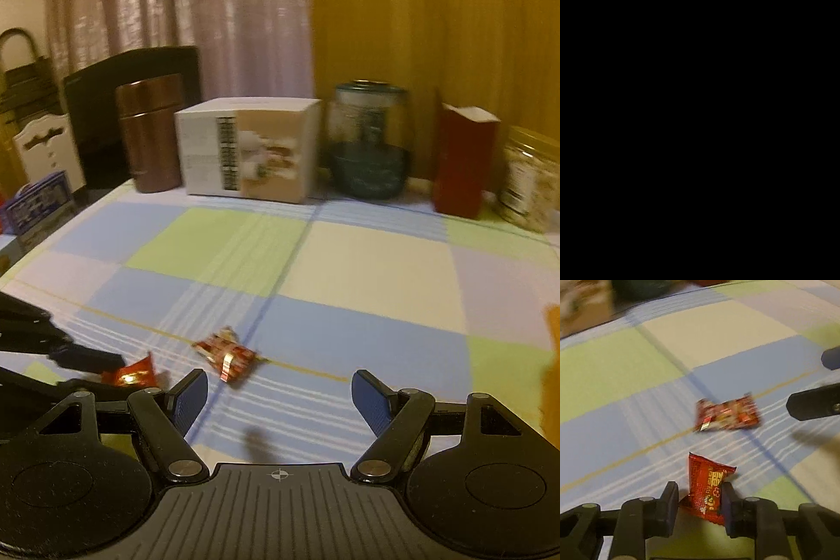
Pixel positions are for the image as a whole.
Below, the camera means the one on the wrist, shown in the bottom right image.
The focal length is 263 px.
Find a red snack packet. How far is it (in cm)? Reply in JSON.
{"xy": [708, 491], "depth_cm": 15.7}
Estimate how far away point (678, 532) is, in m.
0.159
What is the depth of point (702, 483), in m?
0.161
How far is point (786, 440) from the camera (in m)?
0.210
